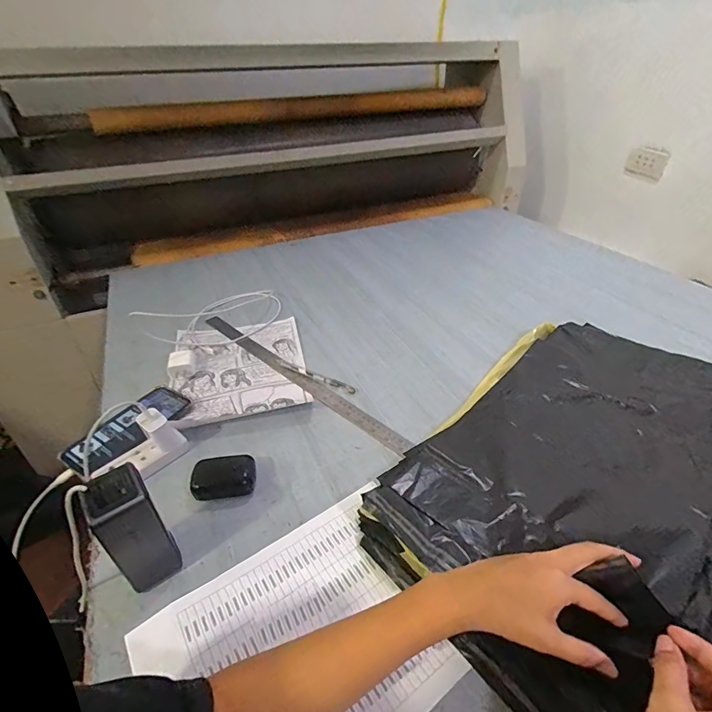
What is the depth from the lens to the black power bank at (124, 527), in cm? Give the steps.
Opposite edges: (101, 475), (159, 584)
Real size across the view ≈ 12.1 cm
Size in pixels = sqrt((159 - 101)^2 + (584 - 475)^2) = 123 px
Focal length ≈ 410 px
Depth = focal length * real size / size in pixels = 410 * 12.1 / 123 = 40.3 cm
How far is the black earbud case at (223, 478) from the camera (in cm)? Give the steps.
Opposite edges: (189, 482), (256, 473)
Real size across the view ≈ 8.5 cm
Size in pixels = sqrt((256 - 189)^2 + (482 - 473)^2) = 68 px
Depth = focal length * real size / size in pixels = 410 * 8.5 / 68 = 51.2 cm
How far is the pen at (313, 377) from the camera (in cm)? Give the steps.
Opposite edges: (278, 361), (355, 391)
Real size across the view ≈ 14.1 cm
Size in pixels = sqrt((355 - 278)^2 + (391 - 361)^2) = 83 px
Depth = focal length * real size / size in pixels = 410 * 14.1 / 83 = 69.7 cm
